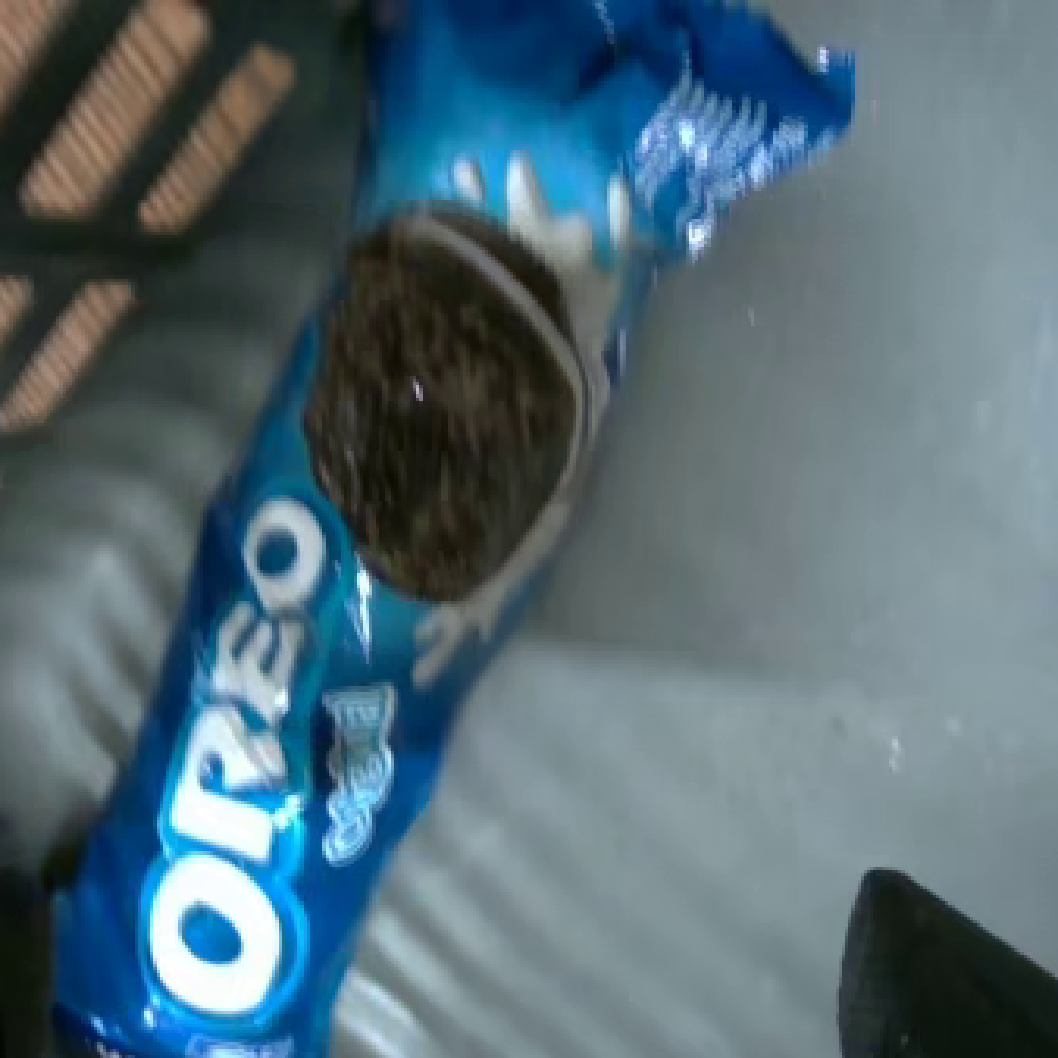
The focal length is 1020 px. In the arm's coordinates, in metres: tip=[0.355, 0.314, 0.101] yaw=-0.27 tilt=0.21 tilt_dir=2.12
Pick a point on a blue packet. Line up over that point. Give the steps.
Blue packet: pixel (586, 120)
Going straight down, the gripper lands at: (484, 694)
Error right in the picture ~ 0.010 m
Error up in the picture ~ 0.073 m
Picture right, in the arm's axes = (cos(yaw), sin(yaw)) = (cos(-0.27), sin(-0.27)) = (0.964, -0.267)
Picture up, in the arm's axes = (-sin(yaw), cos(yaw)) = (0.267, 0.964)
Move = error right * picture right + error up * picture up = 0.010 * (0.964, -0.267) + 0.073 * (0.267, 0.964) = (0.029, 0.068) m
Target = tip + move = (0.355, 0.314) + (0.029, 0.068) = (0.384, 0.382) m
Distance to move = sqrt(0.029**2 + 0.068**2) = 0.074 m
Lined up before the move (within 0.02 m)? 0.074 >= 0.02, so no
